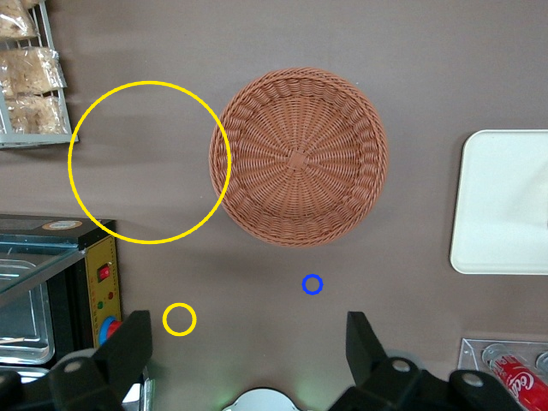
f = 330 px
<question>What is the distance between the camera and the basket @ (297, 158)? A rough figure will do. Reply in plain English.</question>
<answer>I'd say 585 mm.</answer>
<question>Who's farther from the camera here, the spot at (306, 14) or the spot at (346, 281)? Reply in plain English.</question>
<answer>The spot at (346, 281), it's more distant.</answer>
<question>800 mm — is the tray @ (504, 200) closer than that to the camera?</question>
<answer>Yes</answer>
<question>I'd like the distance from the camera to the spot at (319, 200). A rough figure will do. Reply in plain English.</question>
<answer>The camera is 598 mm from the spot at (319, 200).</answer>
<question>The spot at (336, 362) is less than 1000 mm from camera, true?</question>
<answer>Yes</answer>
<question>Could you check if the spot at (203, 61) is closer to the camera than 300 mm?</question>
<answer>No</answer>
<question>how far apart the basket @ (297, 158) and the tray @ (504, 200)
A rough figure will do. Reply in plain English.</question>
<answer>About 382 mm, straight-line.</answer>
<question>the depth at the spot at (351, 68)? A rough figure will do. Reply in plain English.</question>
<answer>Roughly 560 mm from the viewpoint.</answer>
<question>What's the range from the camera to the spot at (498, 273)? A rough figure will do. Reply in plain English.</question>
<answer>About 623 mm.</answer>
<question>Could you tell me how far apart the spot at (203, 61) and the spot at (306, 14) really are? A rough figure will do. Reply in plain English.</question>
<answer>About 190 mm.</answer>
